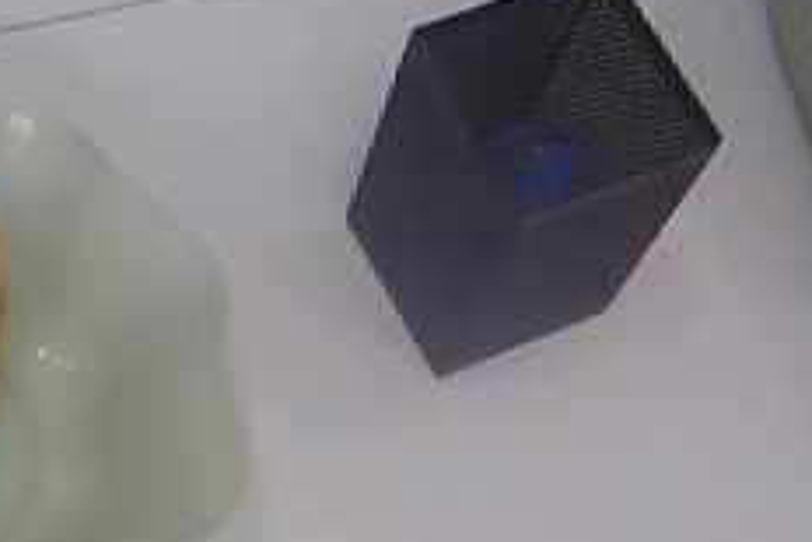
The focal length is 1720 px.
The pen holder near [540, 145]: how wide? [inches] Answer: 4.8 inches.
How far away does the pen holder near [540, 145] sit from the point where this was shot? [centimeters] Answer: 58.2 centimeters.
